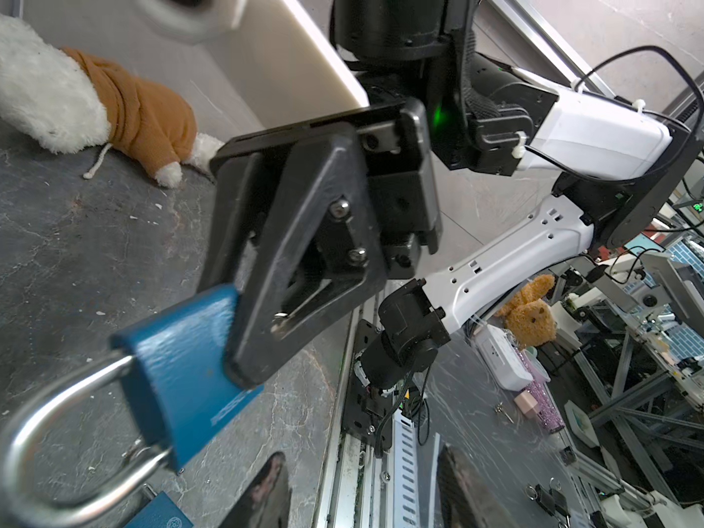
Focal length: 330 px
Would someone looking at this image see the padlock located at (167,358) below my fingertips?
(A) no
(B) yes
A
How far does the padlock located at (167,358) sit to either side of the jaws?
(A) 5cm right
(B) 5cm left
B
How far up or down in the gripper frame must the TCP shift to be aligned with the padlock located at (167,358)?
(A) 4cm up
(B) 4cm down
A
